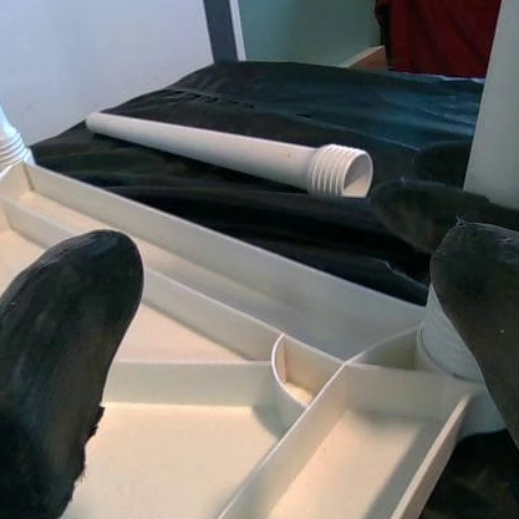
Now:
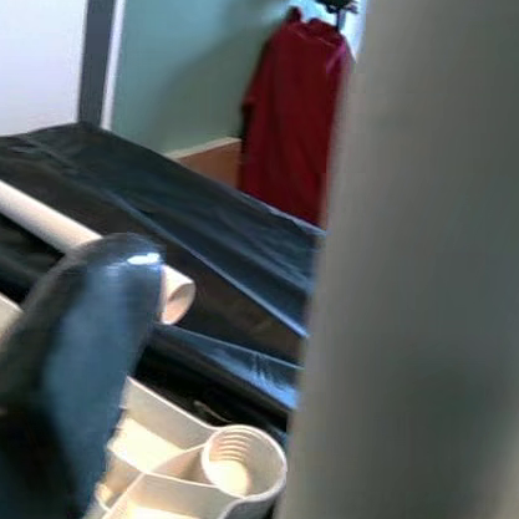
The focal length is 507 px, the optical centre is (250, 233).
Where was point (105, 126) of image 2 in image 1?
[242, 58]
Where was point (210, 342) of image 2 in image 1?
hidden
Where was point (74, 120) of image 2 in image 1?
[211, 61]
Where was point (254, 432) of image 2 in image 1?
hidden
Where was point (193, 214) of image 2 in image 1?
[353, 103]
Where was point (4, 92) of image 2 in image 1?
[142, 56]
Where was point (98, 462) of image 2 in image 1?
on the gripper
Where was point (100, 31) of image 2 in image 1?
out of view
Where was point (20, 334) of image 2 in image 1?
on the gripper
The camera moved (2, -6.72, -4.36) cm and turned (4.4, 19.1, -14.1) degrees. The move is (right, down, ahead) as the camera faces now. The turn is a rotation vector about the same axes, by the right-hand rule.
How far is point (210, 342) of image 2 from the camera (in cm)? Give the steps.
Same point in image 1: hidden, so can't triangulate
Depth by eye ≈ 40.6 cm
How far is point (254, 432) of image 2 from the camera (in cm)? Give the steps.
Same point in image 1: hidden, so can't triangulate
Depth by eye ≈ 32.8 cm
